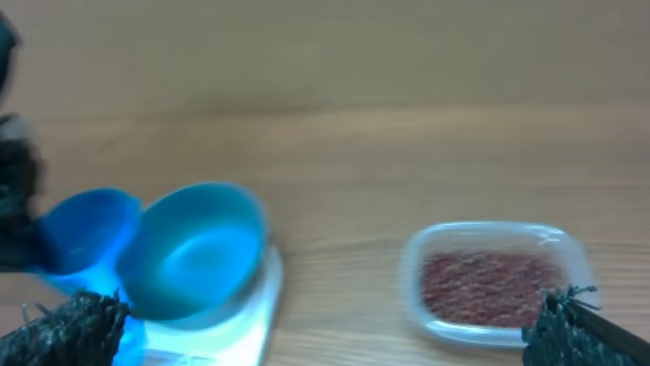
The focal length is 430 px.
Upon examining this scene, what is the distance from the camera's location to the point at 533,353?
3.91 inches

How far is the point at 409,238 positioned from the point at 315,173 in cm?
17.8

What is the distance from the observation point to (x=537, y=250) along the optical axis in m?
0.43

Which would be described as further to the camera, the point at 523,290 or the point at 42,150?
the point at 42,150

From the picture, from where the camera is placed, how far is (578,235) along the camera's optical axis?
1.584 feet

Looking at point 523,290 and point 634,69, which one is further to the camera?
point 634,69

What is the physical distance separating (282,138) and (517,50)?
37.4cm

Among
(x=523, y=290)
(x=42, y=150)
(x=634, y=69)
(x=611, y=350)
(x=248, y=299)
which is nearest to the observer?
(x=611, y=350)

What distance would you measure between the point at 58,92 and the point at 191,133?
298 mm

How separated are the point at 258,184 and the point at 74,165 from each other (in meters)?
0.37

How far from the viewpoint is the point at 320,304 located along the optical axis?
49.3cm

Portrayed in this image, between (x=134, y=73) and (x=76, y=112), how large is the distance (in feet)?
0.66

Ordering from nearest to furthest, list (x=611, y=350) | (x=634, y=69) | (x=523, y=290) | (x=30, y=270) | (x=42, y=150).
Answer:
(x=611, y=350)
(x=30, y=270)
(x=523, y=290)
(x=634, y=69)
(x=42, y=150)

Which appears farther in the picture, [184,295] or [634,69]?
[634,69]

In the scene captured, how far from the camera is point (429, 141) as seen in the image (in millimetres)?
625

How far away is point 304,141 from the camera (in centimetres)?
67.8

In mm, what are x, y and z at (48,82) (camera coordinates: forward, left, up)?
(797, 523, 190)

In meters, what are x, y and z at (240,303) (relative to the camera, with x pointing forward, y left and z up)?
(0.433, 0.084, -0.120)

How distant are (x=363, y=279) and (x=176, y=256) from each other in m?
0.23

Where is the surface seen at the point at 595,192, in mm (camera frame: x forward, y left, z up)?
(514, -330, -12)

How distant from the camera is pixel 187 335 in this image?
1.553 feet

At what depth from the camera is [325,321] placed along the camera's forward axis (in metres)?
0.48

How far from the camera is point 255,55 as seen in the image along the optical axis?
66.8 cm
